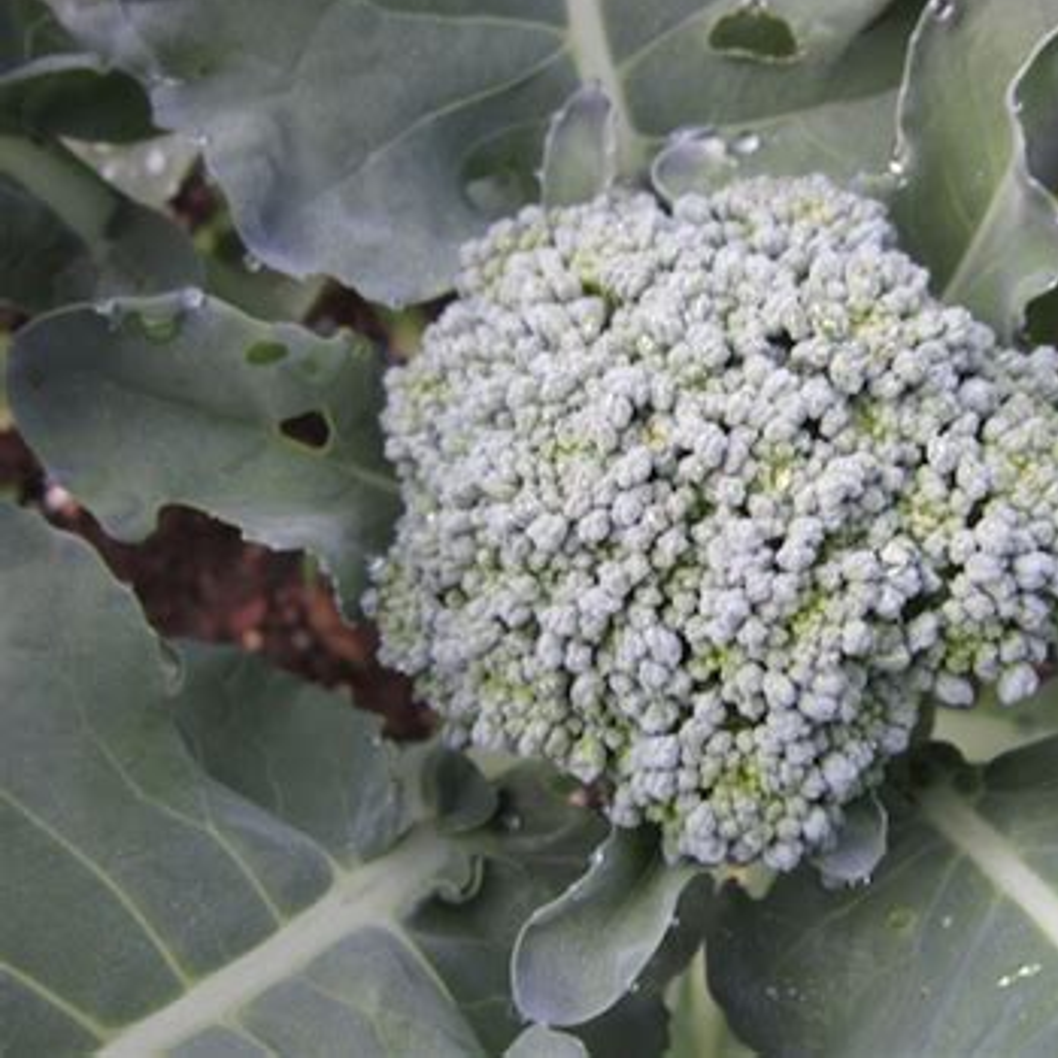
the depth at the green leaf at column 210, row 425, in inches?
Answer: 21.3
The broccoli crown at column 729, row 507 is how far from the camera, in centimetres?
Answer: 50.1
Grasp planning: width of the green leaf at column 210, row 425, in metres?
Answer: 0.045
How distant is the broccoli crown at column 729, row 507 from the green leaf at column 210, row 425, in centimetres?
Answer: 10.4
